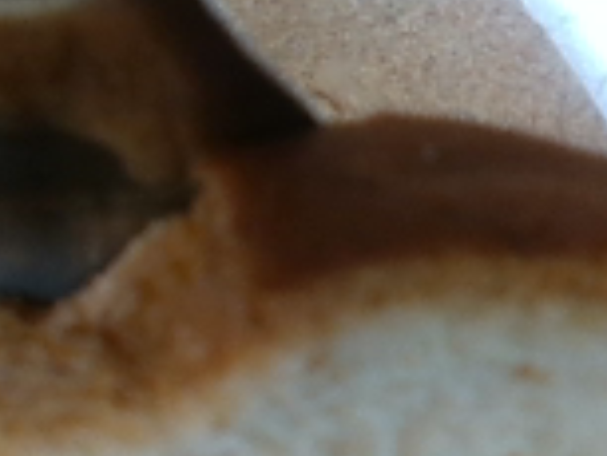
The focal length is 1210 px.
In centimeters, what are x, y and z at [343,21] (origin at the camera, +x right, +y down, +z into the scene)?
(0.7, -3.9, 22.6)

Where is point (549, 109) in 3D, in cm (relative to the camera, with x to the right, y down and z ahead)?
(4.6, -2.2, 22.9)

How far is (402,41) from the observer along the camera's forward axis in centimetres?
22.7

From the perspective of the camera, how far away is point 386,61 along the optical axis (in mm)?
227

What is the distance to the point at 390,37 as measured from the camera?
0.744ft

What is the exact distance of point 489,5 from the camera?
0.227 metres

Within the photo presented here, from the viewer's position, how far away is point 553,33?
228 millimetres

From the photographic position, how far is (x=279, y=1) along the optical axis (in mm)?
227

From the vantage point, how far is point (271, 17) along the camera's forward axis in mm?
227

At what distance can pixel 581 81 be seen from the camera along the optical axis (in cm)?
22.9

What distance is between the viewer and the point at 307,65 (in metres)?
0.227

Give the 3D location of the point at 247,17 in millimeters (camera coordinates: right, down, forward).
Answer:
(-10, -40, 227)
